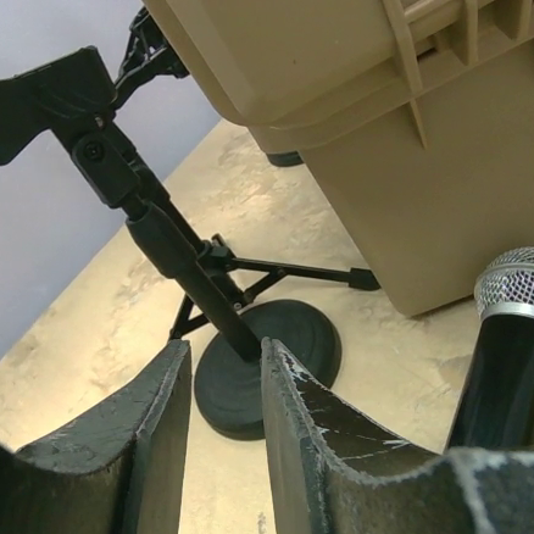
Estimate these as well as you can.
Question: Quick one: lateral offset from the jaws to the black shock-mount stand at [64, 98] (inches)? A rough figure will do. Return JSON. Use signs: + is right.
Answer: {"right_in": -3}

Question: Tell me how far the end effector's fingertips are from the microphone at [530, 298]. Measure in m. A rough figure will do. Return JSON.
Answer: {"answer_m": 0.18}

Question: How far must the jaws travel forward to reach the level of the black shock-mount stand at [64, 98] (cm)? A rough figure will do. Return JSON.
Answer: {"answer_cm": 15}

